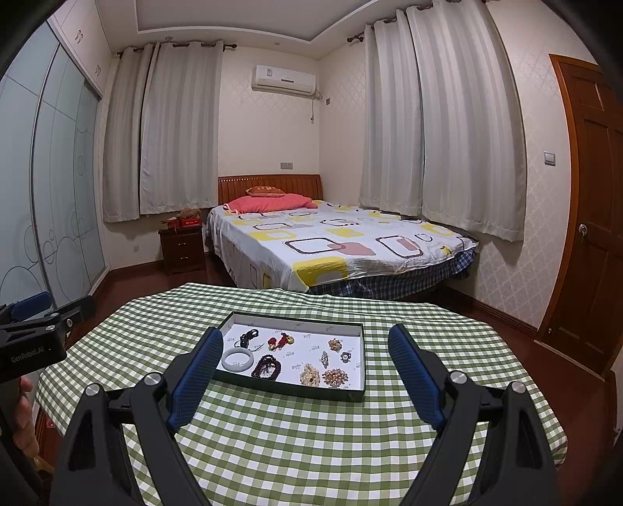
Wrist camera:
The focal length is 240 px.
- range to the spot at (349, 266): 3.0 feet.
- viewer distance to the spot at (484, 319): 4.4 feet.
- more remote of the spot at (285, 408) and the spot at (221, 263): The spot at (221, 263).
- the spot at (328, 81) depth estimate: 8.2 feet.
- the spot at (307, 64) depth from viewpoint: 7.9 feet.
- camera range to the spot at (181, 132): 6.7 feet.
